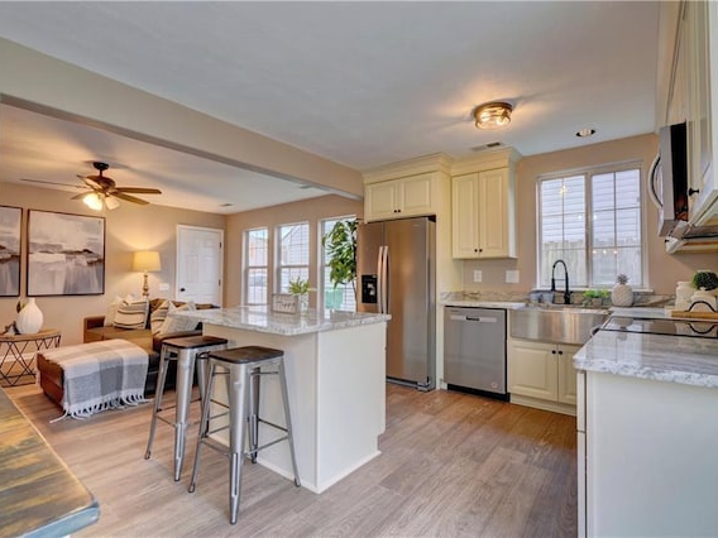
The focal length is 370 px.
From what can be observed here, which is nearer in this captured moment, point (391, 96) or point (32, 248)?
point (391, 96)

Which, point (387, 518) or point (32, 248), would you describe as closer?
point (387, 518)

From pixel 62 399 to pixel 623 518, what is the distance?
12.5 ft

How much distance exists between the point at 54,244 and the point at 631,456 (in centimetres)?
657

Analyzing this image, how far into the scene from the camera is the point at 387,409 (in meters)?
3.21

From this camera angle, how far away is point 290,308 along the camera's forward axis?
249 cm

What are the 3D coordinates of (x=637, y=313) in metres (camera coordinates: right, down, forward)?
(2.00, 0.32, 2.64)

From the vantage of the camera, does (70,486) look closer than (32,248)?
Yes

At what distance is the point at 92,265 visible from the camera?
217 inches

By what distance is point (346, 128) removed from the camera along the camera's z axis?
3090 mm

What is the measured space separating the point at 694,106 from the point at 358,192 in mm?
3376

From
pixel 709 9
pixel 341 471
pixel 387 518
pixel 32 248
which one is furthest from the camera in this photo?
pixel 32 248

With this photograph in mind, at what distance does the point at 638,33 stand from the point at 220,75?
2.34 m

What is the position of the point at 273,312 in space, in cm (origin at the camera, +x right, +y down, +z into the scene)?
(-58, 30, 252)

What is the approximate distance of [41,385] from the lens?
3.59 meters

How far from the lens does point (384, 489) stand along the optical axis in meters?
2.01

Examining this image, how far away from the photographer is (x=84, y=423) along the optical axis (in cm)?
289

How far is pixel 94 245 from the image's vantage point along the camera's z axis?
5534 millimetres

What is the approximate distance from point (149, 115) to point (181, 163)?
5.43ft

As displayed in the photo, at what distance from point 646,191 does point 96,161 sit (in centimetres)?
542

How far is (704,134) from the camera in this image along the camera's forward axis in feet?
3.44

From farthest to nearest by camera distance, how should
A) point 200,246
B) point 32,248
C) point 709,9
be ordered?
point 200,246 > point 32,248 > point 709,9

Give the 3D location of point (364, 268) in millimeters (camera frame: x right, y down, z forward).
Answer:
(66, -7, 4234)
